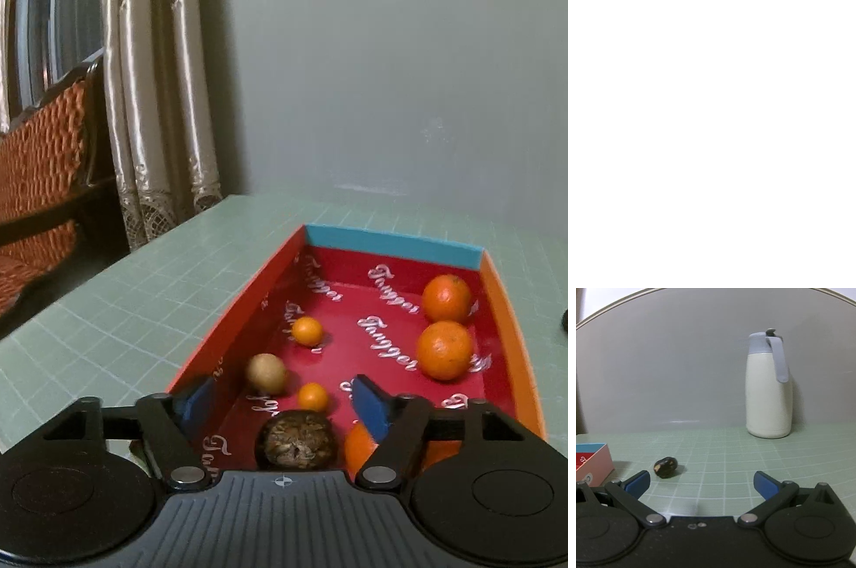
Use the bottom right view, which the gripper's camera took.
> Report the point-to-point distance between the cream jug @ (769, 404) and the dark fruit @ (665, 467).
0.265 m.
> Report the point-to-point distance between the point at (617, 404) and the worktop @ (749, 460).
0.527 m.
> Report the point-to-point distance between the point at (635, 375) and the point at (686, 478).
0.437 m.
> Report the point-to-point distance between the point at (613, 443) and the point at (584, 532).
0.469 m.
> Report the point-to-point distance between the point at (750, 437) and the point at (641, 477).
0.343 m.
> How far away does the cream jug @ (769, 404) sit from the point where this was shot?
0.363 m.
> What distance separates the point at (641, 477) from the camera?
0.106 m.
